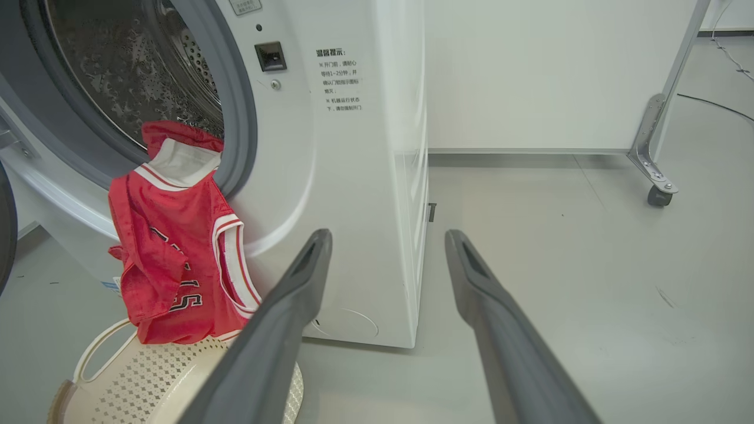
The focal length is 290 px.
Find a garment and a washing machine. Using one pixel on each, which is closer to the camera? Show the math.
Garment: at (189, 293), depth ~ 42.1 cm
Washing machine: at (289, 74), depth ~ 23.7 cm
Compare the depths: 23.7 < 42.1
Closer to the camera: washing machine
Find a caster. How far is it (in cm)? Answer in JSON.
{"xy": [658, 199], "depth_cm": 68.1}
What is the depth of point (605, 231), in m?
0.658
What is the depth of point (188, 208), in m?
0.347
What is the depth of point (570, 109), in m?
0.742
